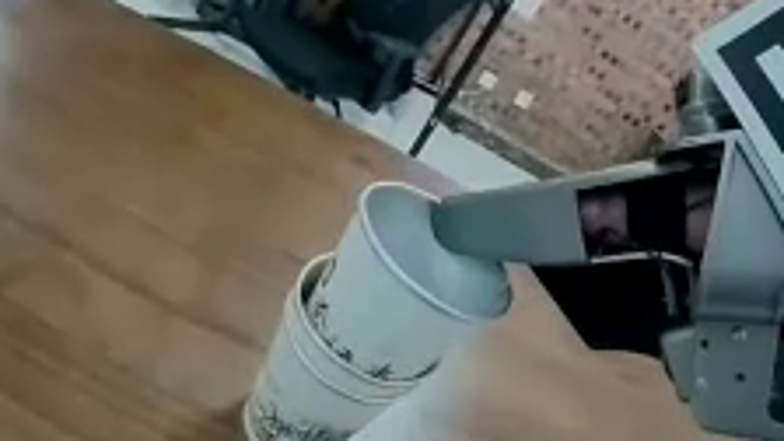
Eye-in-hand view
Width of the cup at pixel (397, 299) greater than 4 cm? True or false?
True.
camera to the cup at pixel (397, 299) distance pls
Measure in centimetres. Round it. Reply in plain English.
Seen from the camera, the cup at pixel (397, 299) lies at a depth of 18 cm.
